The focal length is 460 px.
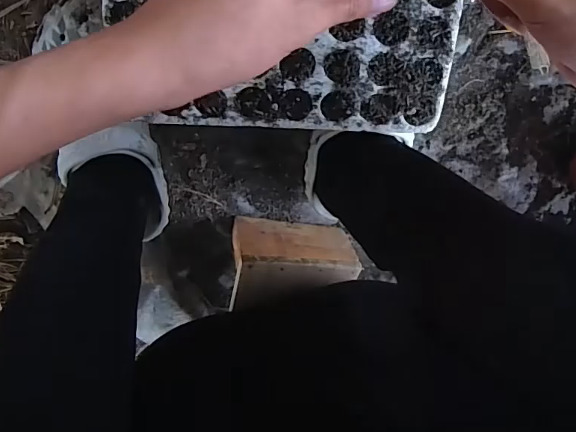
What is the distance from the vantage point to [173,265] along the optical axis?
61.2 cm

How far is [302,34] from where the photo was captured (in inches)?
7.86

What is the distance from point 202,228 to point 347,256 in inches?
7.55

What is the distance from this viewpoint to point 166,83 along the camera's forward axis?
0.180 m

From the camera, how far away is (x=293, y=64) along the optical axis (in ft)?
1.125

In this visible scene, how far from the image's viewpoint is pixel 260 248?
55.2cm

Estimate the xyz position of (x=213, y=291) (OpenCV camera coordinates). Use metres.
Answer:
(-0.111, 0.112, 0.669)

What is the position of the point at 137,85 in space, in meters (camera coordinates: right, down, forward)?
(-0.062, -0.050, 0.173)

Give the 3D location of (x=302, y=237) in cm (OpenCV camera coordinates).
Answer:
(1.9, 2.7, 59.7)

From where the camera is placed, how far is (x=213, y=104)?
36.3 cm

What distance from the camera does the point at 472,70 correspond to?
497mm

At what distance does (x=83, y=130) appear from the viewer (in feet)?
0.573

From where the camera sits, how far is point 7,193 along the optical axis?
0.488 metres
